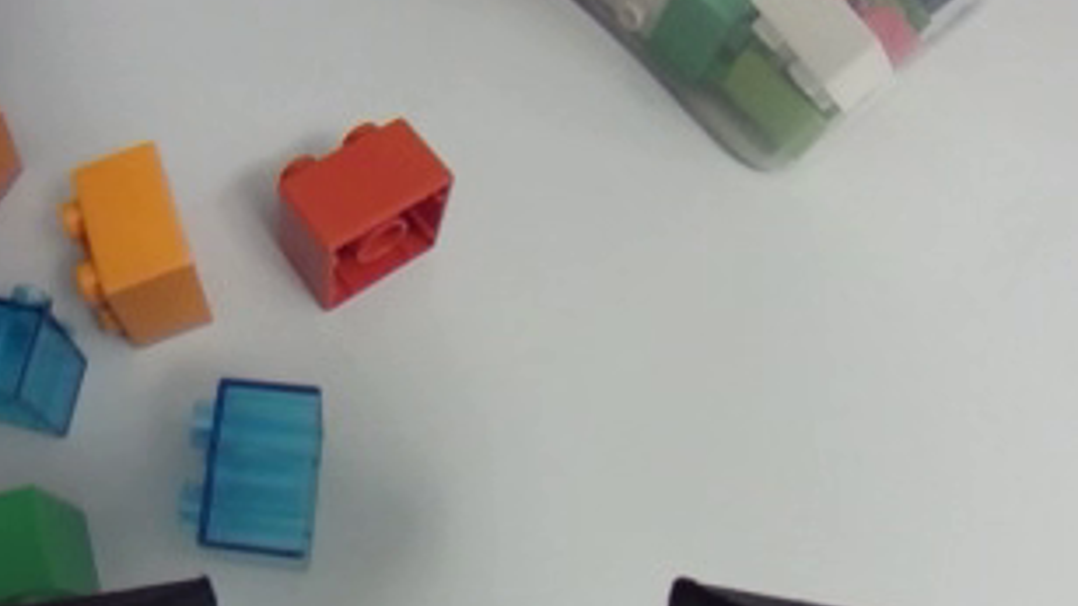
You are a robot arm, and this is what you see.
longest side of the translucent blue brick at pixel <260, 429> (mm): 31
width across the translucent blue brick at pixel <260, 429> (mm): 20
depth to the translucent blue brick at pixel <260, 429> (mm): 140
